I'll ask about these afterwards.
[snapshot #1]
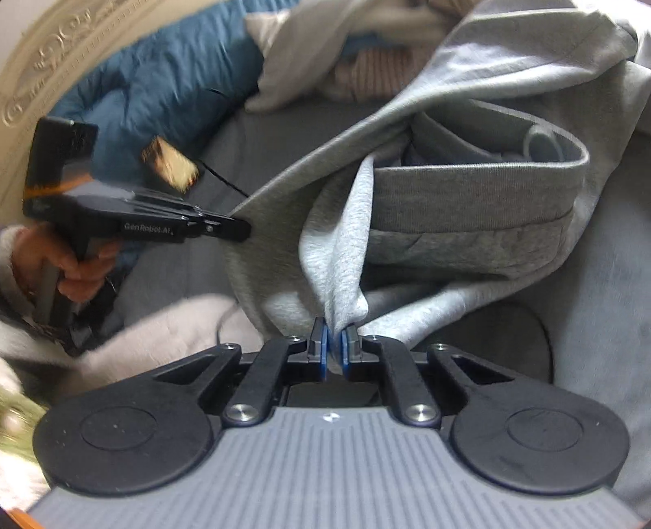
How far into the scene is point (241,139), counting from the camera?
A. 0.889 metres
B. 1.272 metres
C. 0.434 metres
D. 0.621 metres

D

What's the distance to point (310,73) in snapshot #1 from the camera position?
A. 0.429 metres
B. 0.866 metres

A

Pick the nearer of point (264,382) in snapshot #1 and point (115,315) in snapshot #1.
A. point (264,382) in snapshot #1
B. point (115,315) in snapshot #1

A

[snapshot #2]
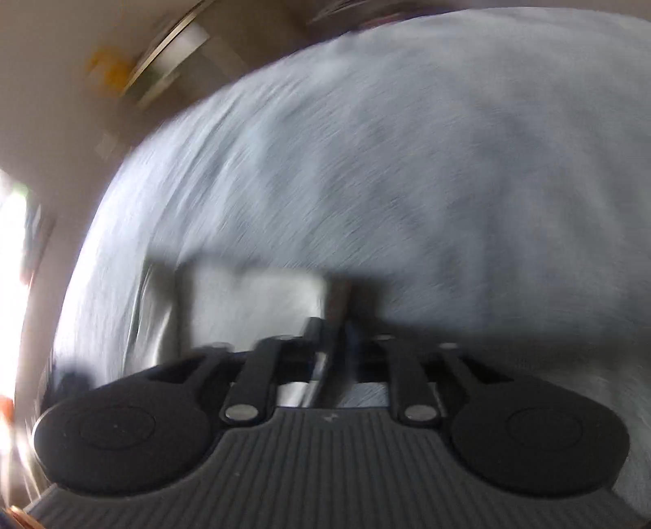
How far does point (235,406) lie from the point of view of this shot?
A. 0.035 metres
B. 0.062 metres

B

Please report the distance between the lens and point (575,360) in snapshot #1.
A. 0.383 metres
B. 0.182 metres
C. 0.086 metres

B

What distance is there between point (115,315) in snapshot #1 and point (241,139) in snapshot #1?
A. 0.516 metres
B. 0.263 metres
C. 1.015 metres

A

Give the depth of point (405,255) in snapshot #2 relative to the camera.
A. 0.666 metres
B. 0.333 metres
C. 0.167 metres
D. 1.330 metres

C

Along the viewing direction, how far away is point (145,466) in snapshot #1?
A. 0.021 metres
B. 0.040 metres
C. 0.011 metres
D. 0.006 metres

B

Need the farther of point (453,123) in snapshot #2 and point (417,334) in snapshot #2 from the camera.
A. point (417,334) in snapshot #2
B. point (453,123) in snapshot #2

B

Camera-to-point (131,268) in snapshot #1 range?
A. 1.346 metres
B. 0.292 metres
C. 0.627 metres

C

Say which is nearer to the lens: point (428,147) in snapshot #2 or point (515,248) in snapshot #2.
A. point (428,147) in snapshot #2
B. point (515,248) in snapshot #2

B

